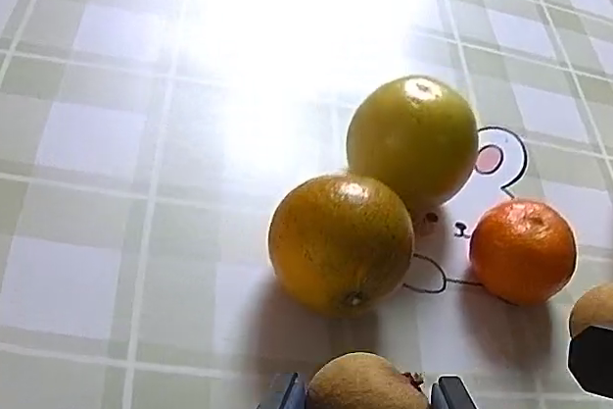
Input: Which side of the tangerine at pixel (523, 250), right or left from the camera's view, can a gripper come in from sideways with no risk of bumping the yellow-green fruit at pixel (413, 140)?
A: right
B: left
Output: A
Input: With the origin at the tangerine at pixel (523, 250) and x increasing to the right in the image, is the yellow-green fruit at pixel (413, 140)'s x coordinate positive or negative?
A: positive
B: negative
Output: B
